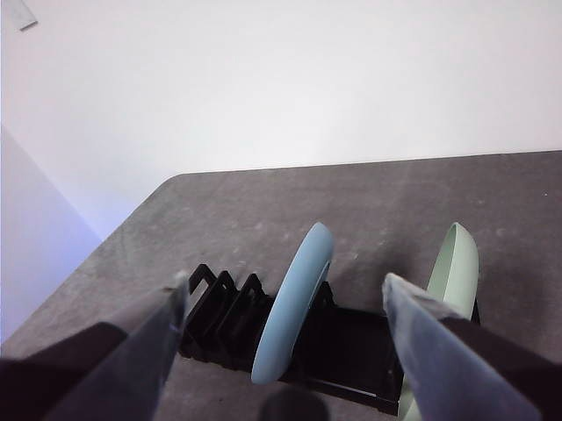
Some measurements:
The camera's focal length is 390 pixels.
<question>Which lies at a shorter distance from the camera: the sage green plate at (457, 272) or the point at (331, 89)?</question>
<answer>The sage green plate at (457, 272) is closer.</answer>
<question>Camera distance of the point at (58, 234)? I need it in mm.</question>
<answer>It's 1430 millimetres away.</answer>
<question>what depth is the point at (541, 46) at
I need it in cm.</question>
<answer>Estimated at 56.5 centimetres.</answer>
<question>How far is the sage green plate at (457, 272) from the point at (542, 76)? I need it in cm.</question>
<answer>About 44.1 centimetres, straight-line.</answer>
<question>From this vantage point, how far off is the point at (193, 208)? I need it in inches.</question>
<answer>I'd estimate 36.9 inches.</answer>
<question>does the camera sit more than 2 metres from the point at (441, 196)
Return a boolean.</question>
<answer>False</answer>
